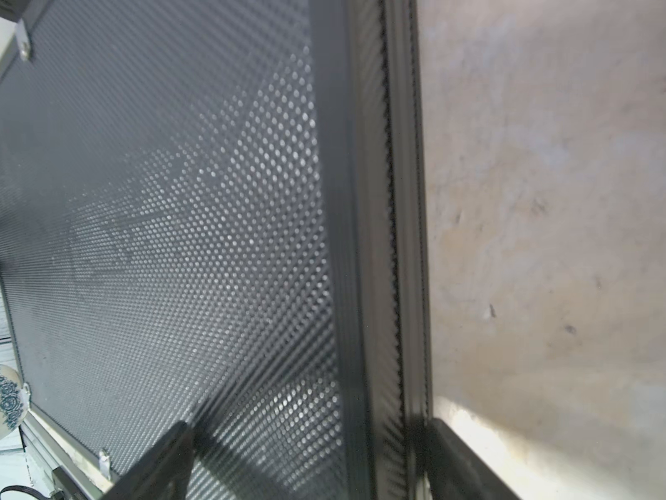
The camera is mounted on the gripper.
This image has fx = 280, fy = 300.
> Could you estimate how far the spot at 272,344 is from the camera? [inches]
about 3.1 in
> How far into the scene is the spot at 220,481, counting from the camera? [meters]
about 0.096 m
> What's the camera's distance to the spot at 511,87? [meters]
about 0.088 m
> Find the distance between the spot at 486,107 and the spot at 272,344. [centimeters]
about 9.3 cm
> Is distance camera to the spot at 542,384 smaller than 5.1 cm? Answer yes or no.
no
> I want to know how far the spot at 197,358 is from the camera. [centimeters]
about 9.5 cm
